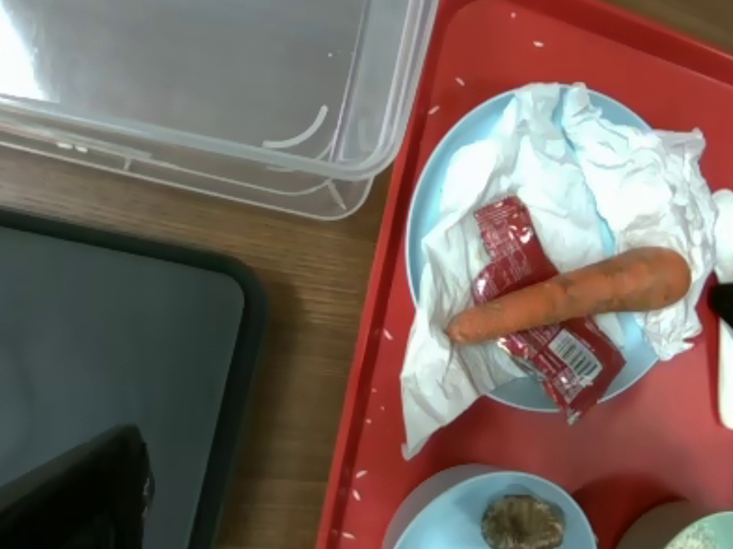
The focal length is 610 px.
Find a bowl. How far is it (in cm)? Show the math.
Position in the image: (433, 546)
Endpoints: (390, 520), (588, 520)
Size in pixels = 588 - 390 = 198 px
True size ≈ 10.5 cm
Depth = focal length * true size / size in pixels = 610 * 10.5 / 198 = 32.3 cm
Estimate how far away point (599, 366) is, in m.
0.348
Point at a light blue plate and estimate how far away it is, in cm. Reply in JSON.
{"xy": [519, 393], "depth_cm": 33.8}
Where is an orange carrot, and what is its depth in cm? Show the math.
Position in the image: (640, 281)
Endpoints: (463, 312), (689, 271)
Size in pixels = sqrt((689 - 463)^2 + (312 - 271)^2) = 230 px
True size ≈ 13.2 cm
Depth = focal length * true size / size in pixels = 610 * 13.2 / 230 = 35.0 cm
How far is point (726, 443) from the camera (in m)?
0.404
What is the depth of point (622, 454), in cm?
37.7
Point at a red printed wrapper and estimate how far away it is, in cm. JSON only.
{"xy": [566, 351], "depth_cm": 34.3}
